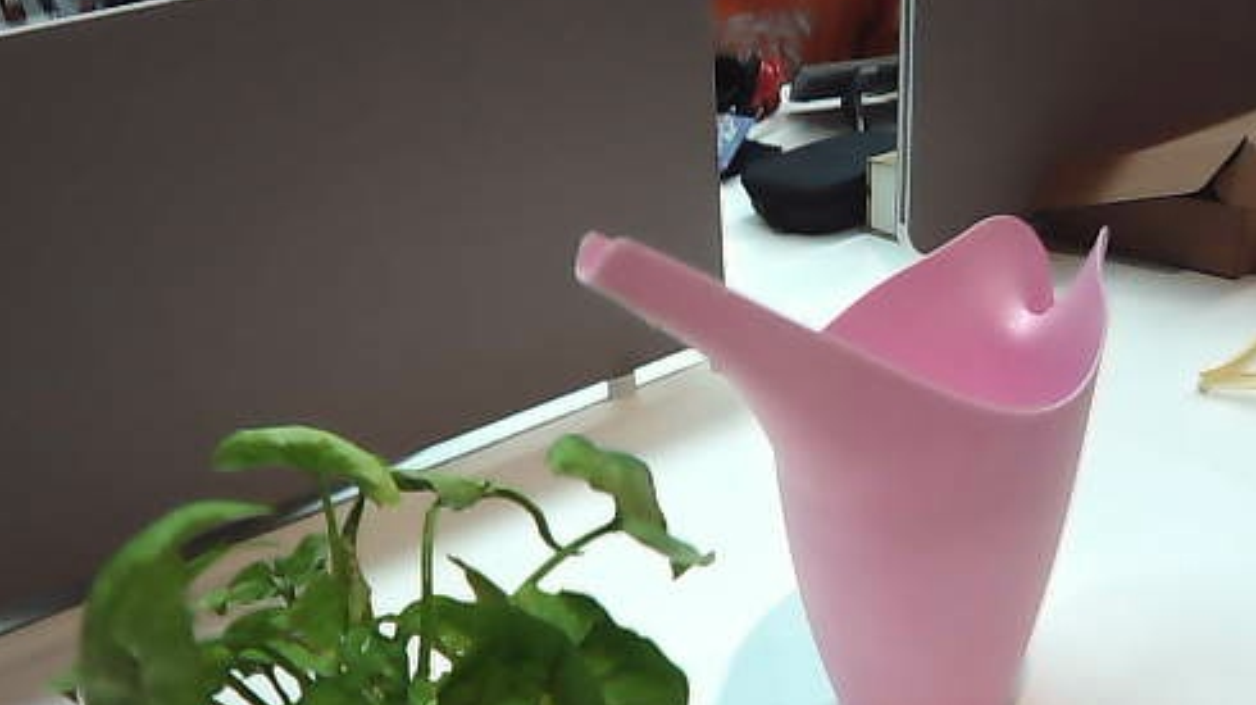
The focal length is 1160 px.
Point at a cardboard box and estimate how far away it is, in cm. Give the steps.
Pixel: (1231, 198)
Edges: (1184, 135), (1222, 276)
Size in the image = sqrt((1222 - 1184)^2 + (276 - 135)^2) = 146 px
Actual size ≈ 12.4 cm
Distance from the camera = focal length * actual size / size in the image = 1160 * 12.4 / 146 = 98.5 cm
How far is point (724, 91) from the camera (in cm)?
166.5
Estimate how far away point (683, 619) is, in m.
0.671
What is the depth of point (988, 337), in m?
0.549
